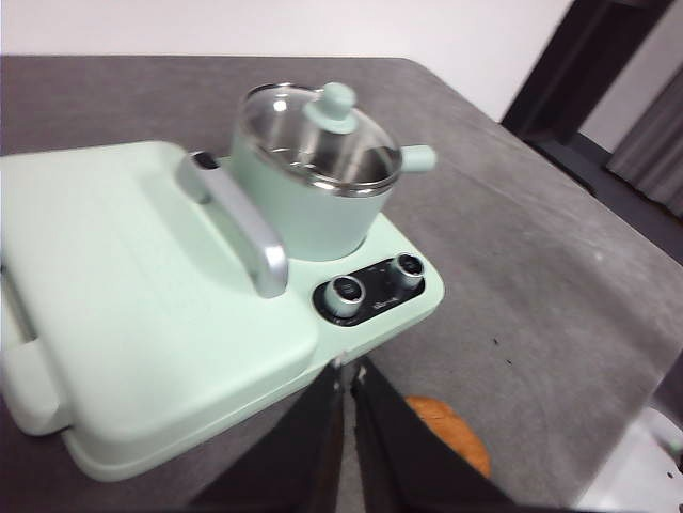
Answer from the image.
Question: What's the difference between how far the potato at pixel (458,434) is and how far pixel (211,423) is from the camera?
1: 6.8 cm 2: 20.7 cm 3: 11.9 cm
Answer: 1: 6.8 cm

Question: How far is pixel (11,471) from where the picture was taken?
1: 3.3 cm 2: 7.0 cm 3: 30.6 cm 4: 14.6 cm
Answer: 3: 30.6 cm

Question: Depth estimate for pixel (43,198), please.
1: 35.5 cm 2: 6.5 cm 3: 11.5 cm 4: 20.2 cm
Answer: 1: 35.5 cm

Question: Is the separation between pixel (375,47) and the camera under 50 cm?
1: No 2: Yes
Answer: 1: No

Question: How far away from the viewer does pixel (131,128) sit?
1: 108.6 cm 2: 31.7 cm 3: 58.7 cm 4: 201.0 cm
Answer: 3: 58.7 cm

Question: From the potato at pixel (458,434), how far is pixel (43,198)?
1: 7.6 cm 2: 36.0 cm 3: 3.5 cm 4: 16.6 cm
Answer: 2: 36.0 cm

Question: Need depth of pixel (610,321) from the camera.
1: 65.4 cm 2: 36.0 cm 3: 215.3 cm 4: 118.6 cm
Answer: 1: 65.4 cm

